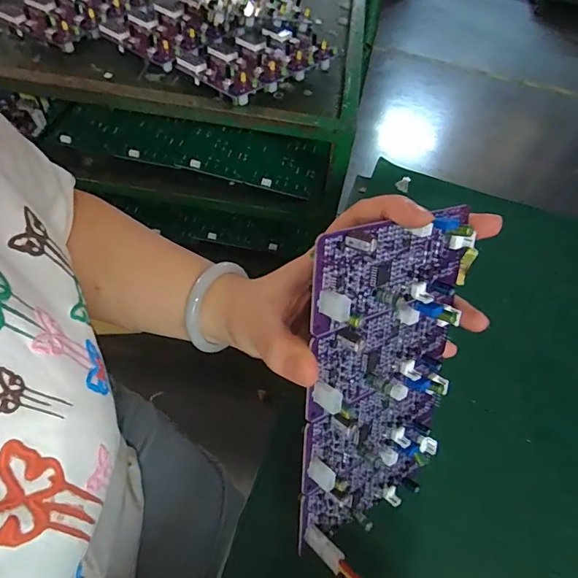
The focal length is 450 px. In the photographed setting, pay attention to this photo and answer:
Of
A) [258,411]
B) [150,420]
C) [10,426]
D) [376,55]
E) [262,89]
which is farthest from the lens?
[376,55]

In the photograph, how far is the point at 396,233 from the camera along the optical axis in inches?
8.55

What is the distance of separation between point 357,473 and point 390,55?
8.650ft

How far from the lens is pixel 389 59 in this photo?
246.4 centimetres

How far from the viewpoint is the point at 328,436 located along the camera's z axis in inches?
9.33

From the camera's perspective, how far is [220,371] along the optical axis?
3.664ft

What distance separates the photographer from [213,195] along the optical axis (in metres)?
0.640

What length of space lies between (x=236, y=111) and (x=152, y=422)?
0.362 meters

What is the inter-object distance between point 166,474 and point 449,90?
2520 mm

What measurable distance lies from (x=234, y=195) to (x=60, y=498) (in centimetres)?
48.8

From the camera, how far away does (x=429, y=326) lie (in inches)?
10.47

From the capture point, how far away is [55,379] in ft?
0.714

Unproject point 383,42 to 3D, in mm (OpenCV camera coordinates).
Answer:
(508, -1324, 2442)

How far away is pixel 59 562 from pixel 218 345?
0.156 meters

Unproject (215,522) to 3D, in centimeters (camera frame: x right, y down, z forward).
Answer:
(-7.1, 22.7, 44.0)

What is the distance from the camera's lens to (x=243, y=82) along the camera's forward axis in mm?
537

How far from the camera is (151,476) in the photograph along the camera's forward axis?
0.447 m

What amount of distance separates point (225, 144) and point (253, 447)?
2.305ft

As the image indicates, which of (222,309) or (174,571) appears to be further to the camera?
(174,571)

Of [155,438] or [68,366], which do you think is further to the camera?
[155,438]

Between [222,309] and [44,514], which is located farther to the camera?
[222,309]

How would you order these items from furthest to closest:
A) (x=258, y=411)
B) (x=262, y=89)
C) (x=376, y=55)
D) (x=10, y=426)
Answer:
(x=376, y=55)
(x=258, y=411)
(x=262, y=89)
(x=10, y=426)

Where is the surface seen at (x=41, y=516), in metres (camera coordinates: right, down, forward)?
(-0.108, 0.100, 0.199)
